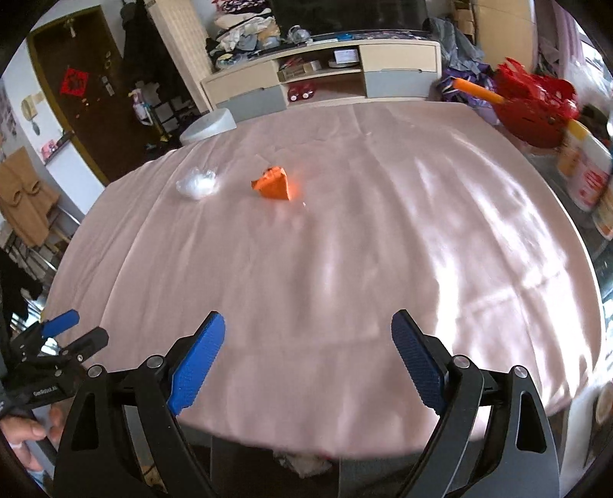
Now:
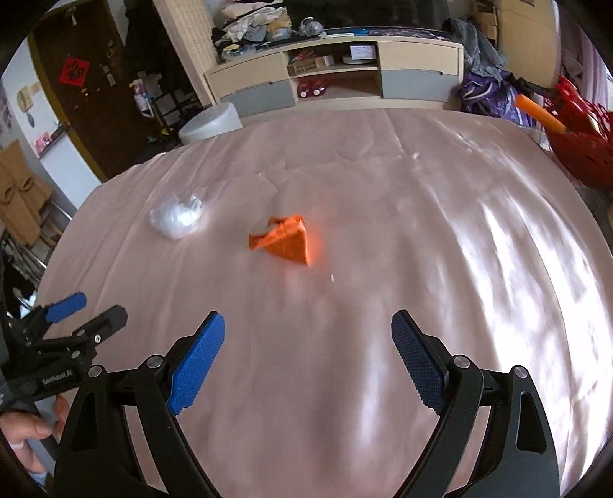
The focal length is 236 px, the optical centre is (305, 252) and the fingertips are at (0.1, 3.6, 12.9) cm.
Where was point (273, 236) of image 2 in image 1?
[266, 177]
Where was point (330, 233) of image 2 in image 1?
[304, 182]
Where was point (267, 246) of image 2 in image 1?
[262, 188]
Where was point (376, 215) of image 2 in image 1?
[335, 170]
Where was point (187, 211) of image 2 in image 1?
[206, 178]
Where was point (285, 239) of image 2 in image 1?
[273, 181]
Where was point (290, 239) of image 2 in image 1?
[277, 181]
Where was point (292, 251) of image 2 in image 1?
[279, 191]
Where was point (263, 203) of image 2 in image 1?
[259, 171]
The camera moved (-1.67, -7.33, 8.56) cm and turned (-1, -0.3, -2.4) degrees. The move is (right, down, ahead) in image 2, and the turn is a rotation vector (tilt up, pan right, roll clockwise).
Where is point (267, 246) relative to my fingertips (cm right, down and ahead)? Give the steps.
Same point in image 1: (262, 188)
Lens distortion: small
With the camera's turn undone = (262, 188) rotated by (1, 0.3, 2.4) degrees = (266, 182)
Parallax in y = 182 − 246 = -64 px
Pixels from centre = 182 − 252 = -70 px
Depth = (focal length × move down − pixels from centre × move ahead) ÷ parallax = (236 × (-7.33) − (-70) × 8.56) ÷ (-64) = (-1729.88 − (-599.2)) ÷ (-64) = -1130.68 ÷ (-64) = 17.7 cm
Right of the camera = (x − centre x) × depth ÷ focal length = (267 − 305) × 17.7 ÷ 236 = -2.9 cm
Down from the camera = (y − centre y) × depth ÷ focal length = (246 − 252) × 17.7 ÷ 236 = -0.4 cm
Offset = (right, down, depth) − fingertips = (-2.9, -0.4, 17.7) − (0.1, 3.6, 12.9) = (-3.0, -4.0, 4.8) cm
Between the fingers? no
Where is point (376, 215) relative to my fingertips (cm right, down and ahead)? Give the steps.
Same point in image 1: (335, 170)
Lens distortion: too large to triangulate
Depth by eye ≈ 18.6 cm
Right of the camera ≈ 5.8 cm
Down from the camera ≈ -3.0 cm
Offset = (right, down, depth) − fingertips = (5.8, -3.0, 18.6) − (0.1, 3.6, 12.9) = (5.7, -6.6, 5.7) cm
Between the fingers? no
